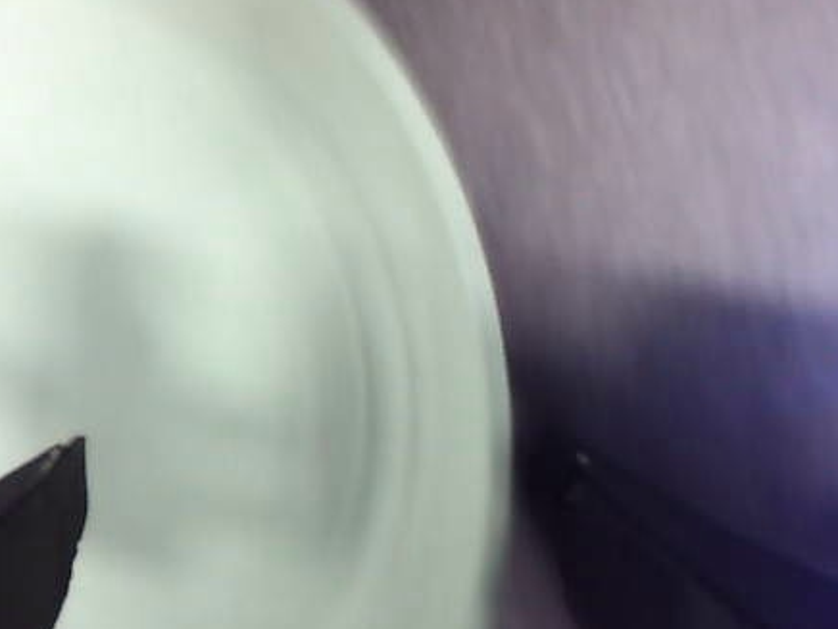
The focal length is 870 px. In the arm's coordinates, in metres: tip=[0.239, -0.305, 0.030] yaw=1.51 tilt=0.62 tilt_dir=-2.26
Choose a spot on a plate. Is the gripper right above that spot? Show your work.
Plate: pixel (62, 158)
Going straight down, the gripper lands at: (354, 447)
Offset right in the picture ~ -0.060 m
Offset up in the picture ~ 0.051 m
Picture right, in the arm's axes = (cos(yaw), sin(yaw)) = (cos(1.51), sin(1.51)) = (0.061, 0.998)
Picture up, in the arm's axes = (-sin(yaw), cos(yaw)) = (-0.998, 0.061)
Move = offset right * picture right + offset up * picture up = -0.060 * (0.061, 0.998) + 0.051 * (-0.998, 0.061) = (-0.055, -0.057) m
Goal = tip + move = (0.239, -0.305) + (-0.055, -0.057) = (0.184, -0.362) m
Distance to move = sqrt((-0.055)**2 + (-0.057)**2) = 0.079 m
Lined up (within 0.02 m)? 0.079 >= 0.02, so no
